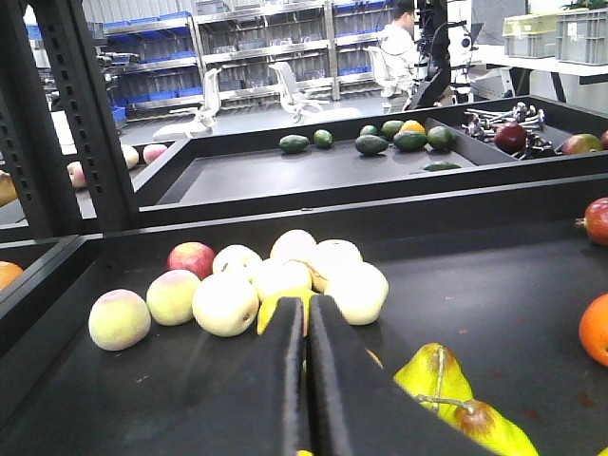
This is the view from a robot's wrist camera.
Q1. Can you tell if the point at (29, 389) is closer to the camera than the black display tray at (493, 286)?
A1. yes

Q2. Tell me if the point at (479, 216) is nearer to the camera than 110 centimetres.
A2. yes

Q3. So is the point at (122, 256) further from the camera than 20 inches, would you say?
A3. yes

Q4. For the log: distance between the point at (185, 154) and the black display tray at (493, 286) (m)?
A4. 1.115 metres

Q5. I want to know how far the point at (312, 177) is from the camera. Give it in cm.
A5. 125.8 centimetres

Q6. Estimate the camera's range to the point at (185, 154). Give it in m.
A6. 1.525 metres

